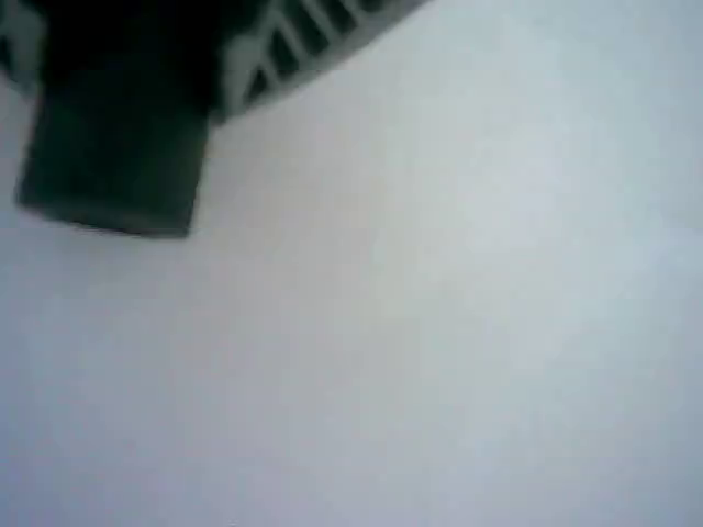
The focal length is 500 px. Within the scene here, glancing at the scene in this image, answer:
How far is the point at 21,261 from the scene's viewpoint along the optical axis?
0.566ft

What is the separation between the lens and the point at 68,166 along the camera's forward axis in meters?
0.097

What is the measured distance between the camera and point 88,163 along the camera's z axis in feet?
0.317

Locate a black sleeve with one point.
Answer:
[110,154]

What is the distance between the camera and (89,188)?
0.318ft

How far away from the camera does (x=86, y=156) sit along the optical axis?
97 millimetres

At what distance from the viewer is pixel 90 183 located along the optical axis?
0.318ft
